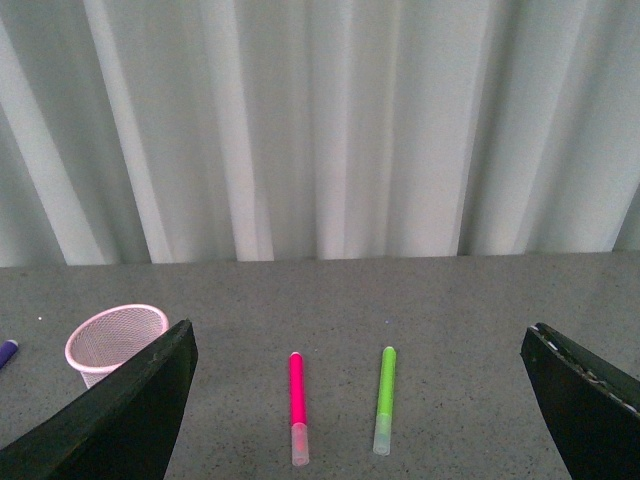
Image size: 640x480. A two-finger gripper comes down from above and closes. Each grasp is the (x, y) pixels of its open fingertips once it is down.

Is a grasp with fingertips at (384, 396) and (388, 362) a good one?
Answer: No

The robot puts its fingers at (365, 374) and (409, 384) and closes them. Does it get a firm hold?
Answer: Yes

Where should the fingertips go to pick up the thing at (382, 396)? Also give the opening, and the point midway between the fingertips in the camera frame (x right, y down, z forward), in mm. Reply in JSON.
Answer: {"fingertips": [[367, 390], [403, 395]], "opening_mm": 38, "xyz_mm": [71, 160, 430]}

